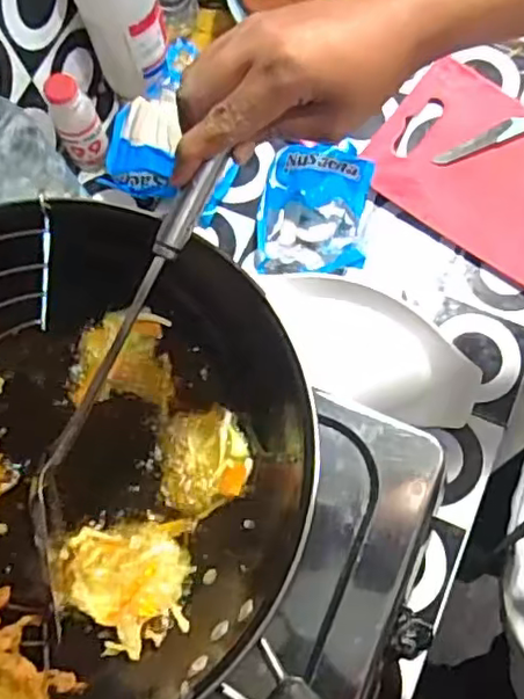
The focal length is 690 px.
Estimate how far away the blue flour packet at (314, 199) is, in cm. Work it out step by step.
Edge pixels: (314, 145), (314, 274)
Real span ≈ 12.5 cm
Span in the image = 274 − 145 = 129 px
Distance = focal length × real span ÷ span in the image = 690 × 12.5 ÷ 129 = 66.9 cm
